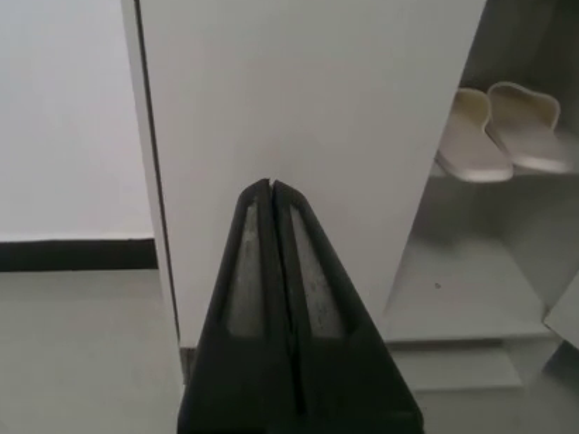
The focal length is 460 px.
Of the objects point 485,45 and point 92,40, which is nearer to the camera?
point 92,40

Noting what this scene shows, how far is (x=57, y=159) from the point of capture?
2.478 feet

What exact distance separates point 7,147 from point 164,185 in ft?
1.513

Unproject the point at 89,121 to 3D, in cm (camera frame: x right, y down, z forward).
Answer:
(-32.6, -15.5, 71.9)

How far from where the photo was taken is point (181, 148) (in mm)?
419

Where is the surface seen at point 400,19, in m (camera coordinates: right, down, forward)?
(0.086, -0.156, 0.377)

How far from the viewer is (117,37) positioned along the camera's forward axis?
643mm

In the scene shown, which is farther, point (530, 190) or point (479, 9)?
point (530, 190)

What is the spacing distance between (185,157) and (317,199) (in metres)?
0.143

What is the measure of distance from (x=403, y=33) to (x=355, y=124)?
0.283ft

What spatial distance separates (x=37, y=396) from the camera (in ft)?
2.338

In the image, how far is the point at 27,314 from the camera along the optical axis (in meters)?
0.823

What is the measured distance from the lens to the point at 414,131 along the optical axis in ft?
1.473

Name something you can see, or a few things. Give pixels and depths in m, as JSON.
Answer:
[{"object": "bottom shelf", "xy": [461, 288], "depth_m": 0.771}]

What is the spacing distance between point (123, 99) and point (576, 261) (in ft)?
2.293

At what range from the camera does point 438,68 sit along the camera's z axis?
0.410 meters

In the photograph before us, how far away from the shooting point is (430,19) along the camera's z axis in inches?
14.99

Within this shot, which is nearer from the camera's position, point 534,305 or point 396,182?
point 396,182
